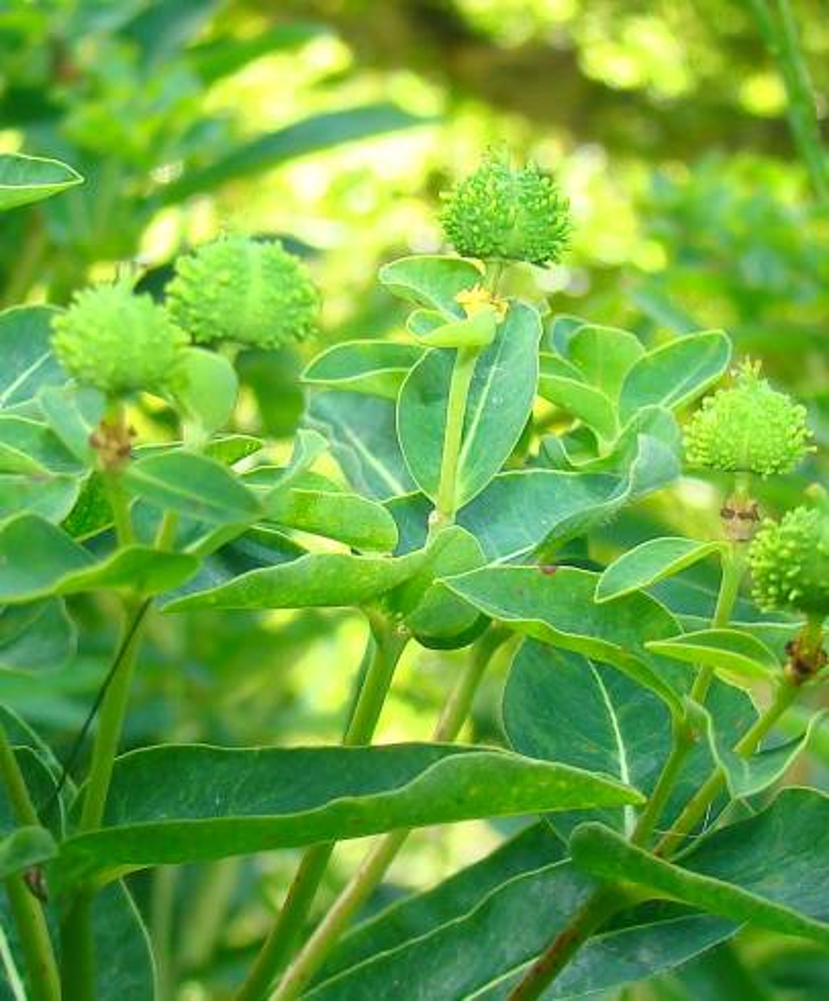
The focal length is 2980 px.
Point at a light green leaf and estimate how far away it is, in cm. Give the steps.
Location: (307, 805)
Edges: (62, 846), (638, 793)
Size in pixels = √((638 − 62)² + (846 − 793)²) = 578 px
Real size ≈ 2.8 cm
Distance from the camera = focal length × real size / size in pixels = 2980 × 2.8 / 578 = 14.4 cm
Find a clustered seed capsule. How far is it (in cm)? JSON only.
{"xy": [244, 295], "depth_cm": 14.3}
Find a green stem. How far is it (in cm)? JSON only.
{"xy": [454, 434], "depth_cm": 15.9}
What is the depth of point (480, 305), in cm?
16.2
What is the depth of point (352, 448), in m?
0.18
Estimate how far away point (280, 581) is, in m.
0.15
